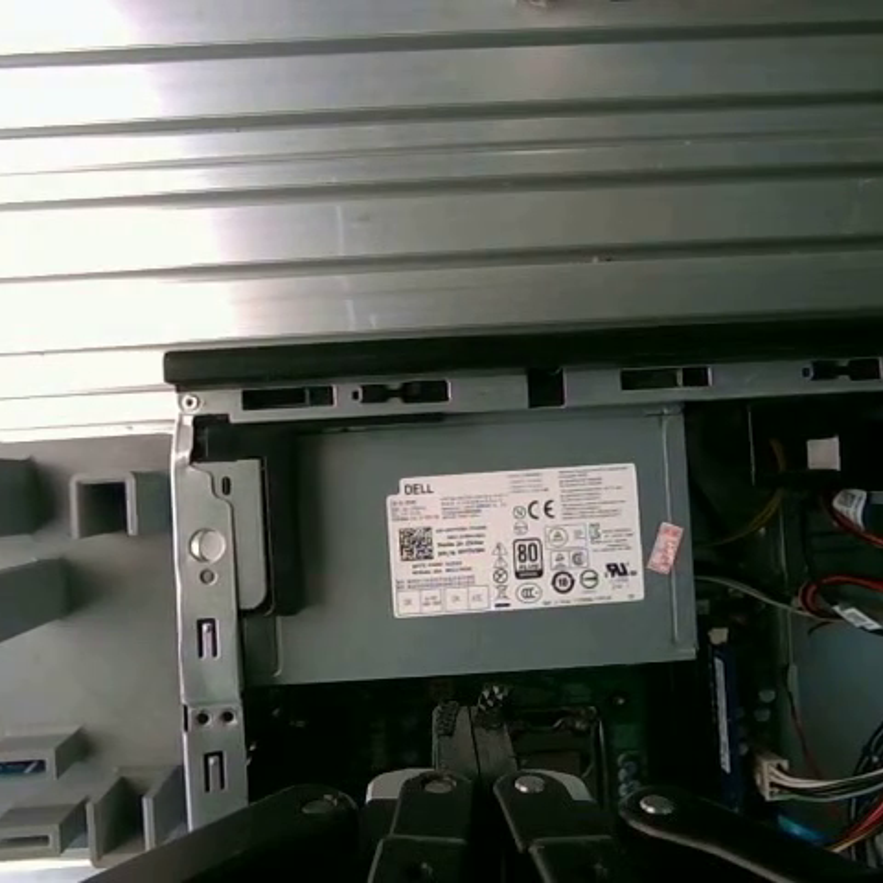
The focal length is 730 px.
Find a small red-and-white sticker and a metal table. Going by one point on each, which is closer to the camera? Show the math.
Small red-and-white sticker: pixel (665, 545), depth: about 22.5 cm
Metal table: pixel (390, 184), depth: about 38.4 cm
Depths: 22.5 < 38.4
Closer: small red-and-white sticker
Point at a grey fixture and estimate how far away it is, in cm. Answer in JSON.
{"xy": [116, 698], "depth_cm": 36.8}
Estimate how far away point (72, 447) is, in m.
0.373
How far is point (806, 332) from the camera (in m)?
0.217
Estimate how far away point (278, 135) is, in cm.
38.4
